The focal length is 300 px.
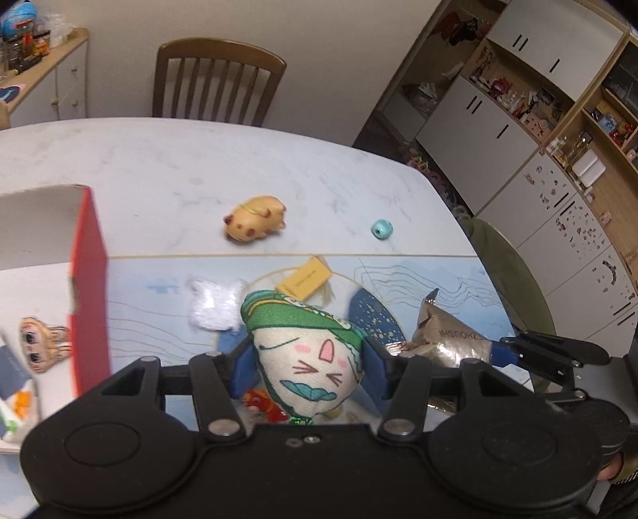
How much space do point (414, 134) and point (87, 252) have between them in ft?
9.275

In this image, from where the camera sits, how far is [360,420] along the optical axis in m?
0.288

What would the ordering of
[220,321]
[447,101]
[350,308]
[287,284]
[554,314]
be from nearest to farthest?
[220,321] < [287,284] < [350,308] < [554,314] < [447,101]

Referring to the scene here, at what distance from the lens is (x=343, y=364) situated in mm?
131

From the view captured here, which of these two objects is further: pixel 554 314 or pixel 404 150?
pixel 404 150

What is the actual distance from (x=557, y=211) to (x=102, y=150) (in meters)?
2.170

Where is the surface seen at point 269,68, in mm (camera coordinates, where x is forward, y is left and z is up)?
(820, 147, 682)

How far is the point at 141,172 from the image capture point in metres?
0.354

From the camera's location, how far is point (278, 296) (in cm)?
15.1

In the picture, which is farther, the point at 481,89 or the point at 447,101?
the point at 447,101

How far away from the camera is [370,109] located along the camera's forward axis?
1.244 meters

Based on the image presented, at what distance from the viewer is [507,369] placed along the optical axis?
423mm

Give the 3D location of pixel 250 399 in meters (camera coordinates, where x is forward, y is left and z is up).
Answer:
(0.251, 0.057, -0.116)

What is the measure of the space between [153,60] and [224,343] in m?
1.061

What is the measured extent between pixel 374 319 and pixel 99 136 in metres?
0.515

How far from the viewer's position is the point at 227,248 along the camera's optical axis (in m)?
0.345

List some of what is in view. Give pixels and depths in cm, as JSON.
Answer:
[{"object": "orange spotted pig toy", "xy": [255, 220], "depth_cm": 33.5}, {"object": "red box", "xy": [90, 288], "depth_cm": 19.1}, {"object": "yellow tag", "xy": [304, 277], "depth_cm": 32.7}, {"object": "white marble table", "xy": [159, 168], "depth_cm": 37.0}, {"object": "wooden chair", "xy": [223, 50], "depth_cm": 74.1}, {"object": "blue placemat", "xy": [398, 279], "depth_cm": 43.3}]

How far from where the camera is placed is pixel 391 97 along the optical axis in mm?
2639
